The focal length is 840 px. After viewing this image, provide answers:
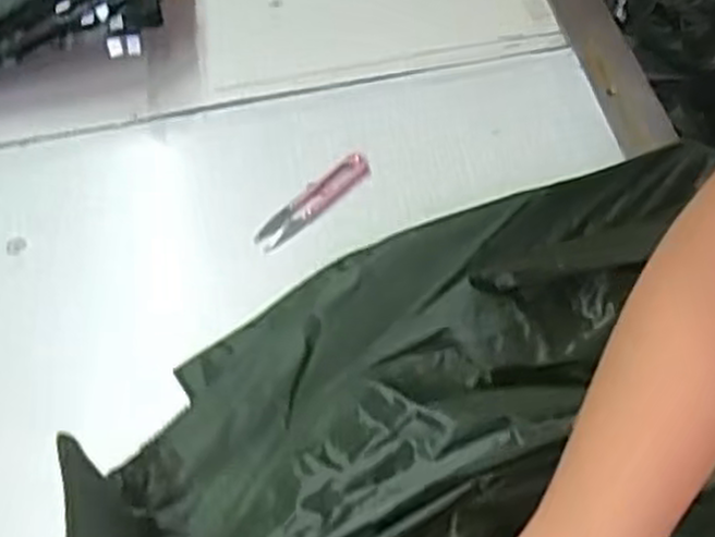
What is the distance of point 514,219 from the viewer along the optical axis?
55.2 centimetres

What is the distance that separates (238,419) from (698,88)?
0.943m

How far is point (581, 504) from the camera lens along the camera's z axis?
1.232 feet

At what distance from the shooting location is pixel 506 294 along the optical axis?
48.8cm

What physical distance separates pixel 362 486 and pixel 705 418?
0.192 metres

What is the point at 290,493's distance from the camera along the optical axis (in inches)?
18.71

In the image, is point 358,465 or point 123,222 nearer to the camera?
point 358,465

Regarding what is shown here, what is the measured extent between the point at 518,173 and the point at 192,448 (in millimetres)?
295

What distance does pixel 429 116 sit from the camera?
2.209 ft

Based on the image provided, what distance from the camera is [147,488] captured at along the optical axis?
533 millimetres

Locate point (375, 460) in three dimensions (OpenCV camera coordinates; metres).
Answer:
(0.012, 0.103, 0.476)

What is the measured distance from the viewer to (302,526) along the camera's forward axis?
1.544 feet

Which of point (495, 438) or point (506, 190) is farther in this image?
point (506, 190)

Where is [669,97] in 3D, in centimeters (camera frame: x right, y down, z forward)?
(45.0, -24.5, 115.4)

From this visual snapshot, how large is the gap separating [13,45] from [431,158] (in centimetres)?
35.3

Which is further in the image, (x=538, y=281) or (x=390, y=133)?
(x=390, y=133)

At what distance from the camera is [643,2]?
49.04 inches

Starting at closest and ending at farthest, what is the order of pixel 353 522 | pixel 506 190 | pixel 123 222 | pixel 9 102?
pixel 353 522 → pixel 506 190 → pixel 123 222 → pixel 9 102

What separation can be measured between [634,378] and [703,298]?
4.7 centimetres

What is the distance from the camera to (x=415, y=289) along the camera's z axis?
0.551 metres

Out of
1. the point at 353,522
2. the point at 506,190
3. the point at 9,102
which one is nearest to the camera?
the point at 353,522

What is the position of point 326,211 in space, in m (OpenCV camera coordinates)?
(-0.022, -0.043, 0.628)

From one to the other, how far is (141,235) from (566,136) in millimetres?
328
